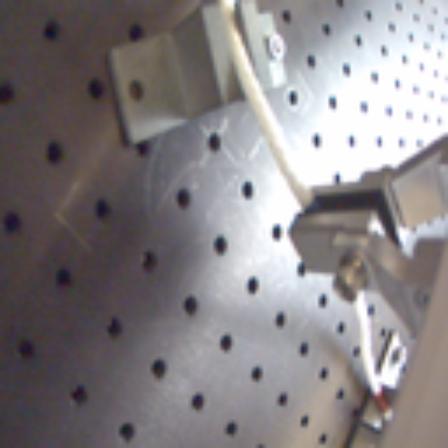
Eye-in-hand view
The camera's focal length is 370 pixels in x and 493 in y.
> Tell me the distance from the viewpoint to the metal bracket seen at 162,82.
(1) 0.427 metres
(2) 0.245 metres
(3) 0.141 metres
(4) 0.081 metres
3
